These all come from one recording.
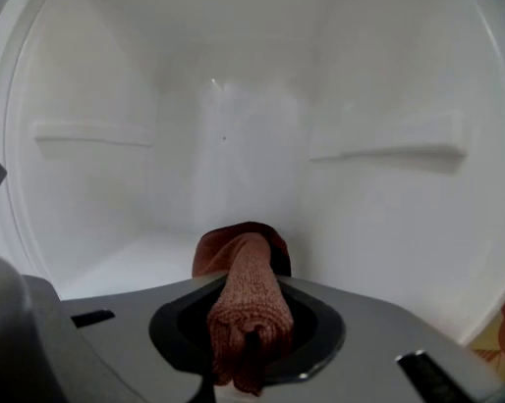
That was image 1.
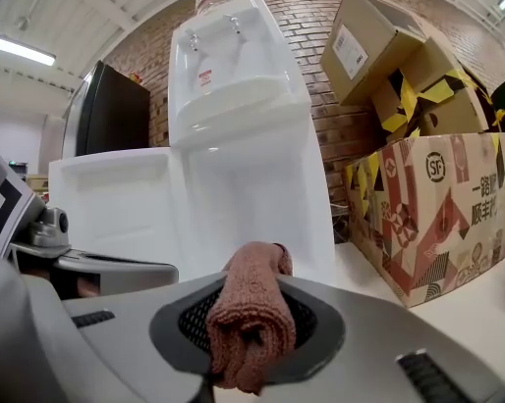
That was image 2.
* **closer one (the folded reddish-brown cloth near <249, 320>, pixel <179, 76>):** folded reddish-brown cloth near <249, 320>
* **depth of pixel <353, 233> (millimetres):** 533
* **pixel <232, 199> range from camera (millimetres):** 460
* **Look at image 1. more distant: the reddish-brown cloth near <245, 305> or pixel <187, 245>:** pixel <187, 245>
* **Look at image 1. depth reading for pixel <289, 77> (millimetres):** 128
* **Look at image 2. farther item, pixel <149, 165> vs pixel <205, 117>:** pixel <149, 165>
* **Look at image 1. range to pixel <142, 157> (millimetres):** 155
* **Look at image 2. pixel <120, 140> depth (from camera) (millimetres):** 584
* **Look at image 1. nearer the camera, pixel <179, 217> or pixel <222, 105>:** pixel <222, 105>
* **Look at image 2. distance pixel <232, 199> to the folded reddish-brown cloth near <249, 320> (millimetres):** 419
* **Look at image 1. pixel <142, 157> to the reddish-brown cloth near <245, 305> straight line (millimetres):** 193
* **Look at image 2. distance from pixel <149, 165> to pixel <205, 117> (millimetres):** 166
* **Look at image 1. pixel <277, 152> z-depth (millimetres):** 153
